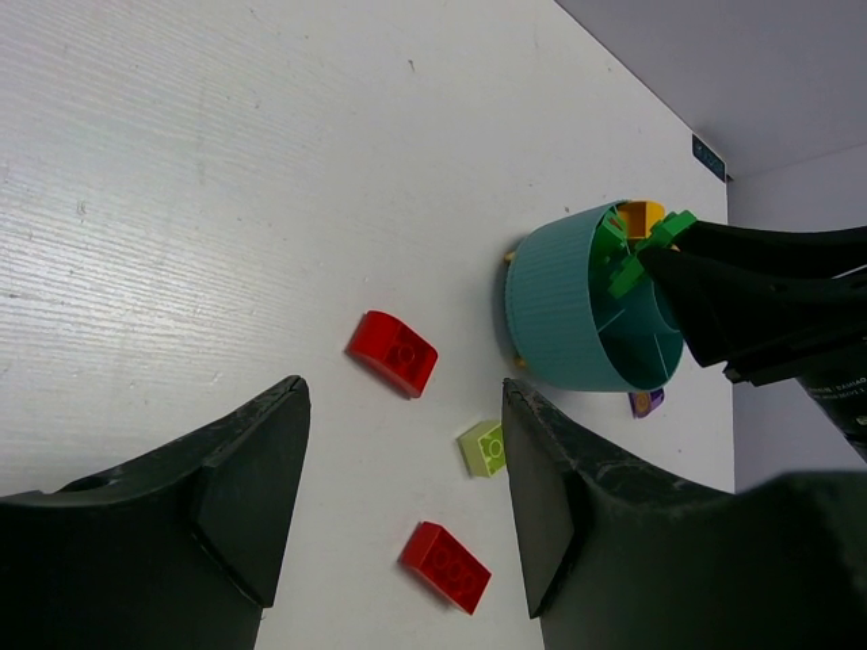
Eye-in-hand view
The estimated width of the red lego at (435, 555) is 3.3 cm.
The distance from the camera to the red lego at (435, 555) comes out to 35.1 cm.
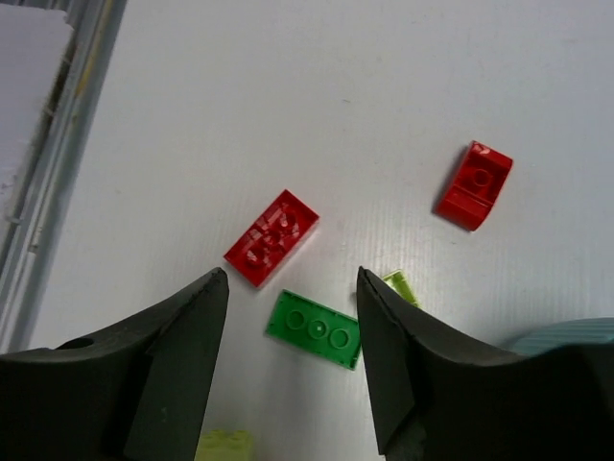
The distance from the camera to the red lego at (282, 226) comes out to 25.8 cm.
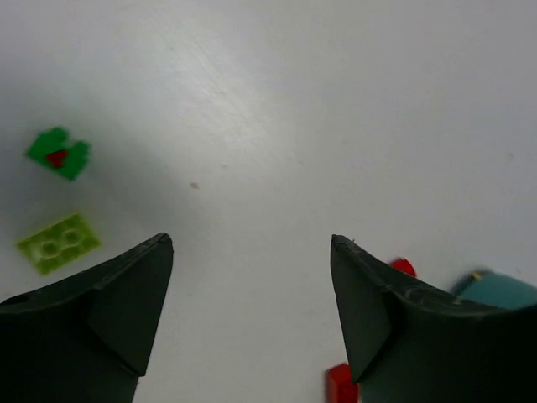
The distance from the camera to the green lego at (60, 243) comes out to 23.3 cm.
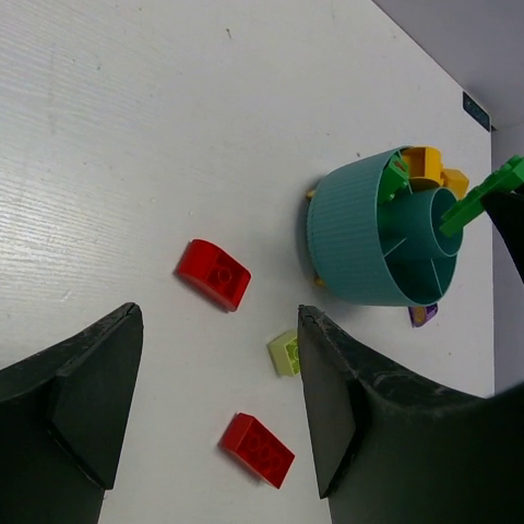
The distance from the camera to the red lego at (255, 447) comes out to 34.9 cm.
